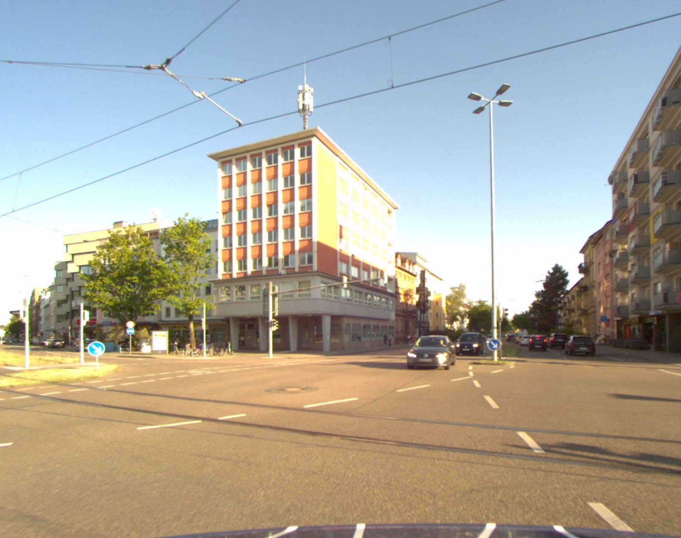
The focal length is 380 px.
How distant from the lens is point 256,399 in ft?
31.2

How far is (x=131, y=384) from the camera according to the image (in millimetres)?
12988

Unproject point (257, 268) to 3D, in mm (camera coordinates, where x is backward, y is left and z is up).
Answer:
(-44764, 9317, -98)

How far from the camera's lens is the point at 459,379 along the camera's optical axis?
12.2 meters

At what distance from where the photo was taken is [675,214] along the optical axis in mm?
26373

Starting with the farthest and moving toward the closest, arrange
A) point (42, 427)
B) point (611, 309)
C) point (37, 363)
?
1. point (611, 309)
2. point (37, 363)
3. point (42, 427)

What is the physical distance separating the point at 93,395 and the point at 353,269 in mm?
39076

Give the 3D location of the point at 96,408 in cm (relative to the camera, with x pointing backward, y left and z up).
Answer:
(-890, 569, -328)

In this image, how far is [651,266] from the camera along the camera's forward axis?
105ft

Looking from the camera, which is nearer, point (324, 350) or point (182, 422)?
point (182, 422)

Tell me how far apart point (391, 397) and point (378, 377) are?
4.04 metres

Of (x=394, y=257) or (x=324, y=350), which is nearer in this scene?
(x=324, y=350)

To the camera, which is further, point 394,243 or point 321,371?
point 394,243

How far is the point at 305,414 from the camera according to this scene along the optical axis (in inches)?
306

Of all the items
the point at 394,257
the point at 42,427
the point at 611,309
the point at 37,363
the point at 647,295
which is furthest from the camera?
the point at 394,257

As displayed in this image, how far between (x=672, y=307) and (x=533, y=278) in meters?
23.7

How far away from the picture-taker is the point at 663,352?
26794 millimetres

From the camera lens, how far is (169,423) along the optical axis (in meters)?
7.17

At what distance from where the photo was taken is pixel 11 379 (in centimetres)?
1499

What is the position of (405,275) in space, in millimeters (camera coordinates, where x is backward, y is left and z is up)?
(-69164, -11739, -1328)

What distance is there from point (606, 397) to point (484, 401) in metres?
3.26

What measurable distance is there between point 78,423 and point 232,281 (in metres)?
37.5

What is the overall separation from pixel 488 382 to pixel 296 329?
108 feet
